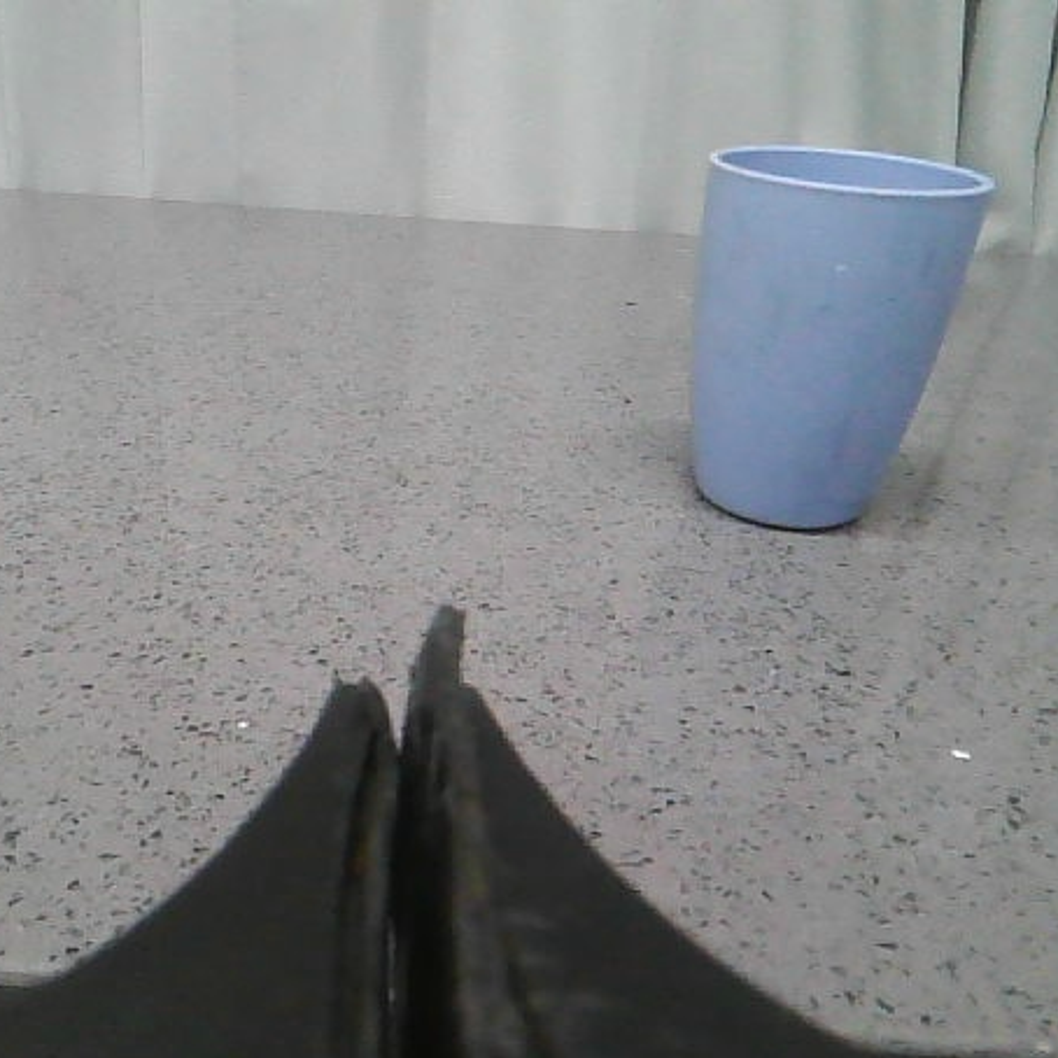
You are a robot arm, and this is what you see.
How long is it, the blue cup in m? Answer in a sentence.
Taking its longest dimension, the blue cup measures about 0.122 m.
Say the depth of the blue cup. Use m. Answer in a sentence.
The distance from the camera to the blue cup is 0.320 m.
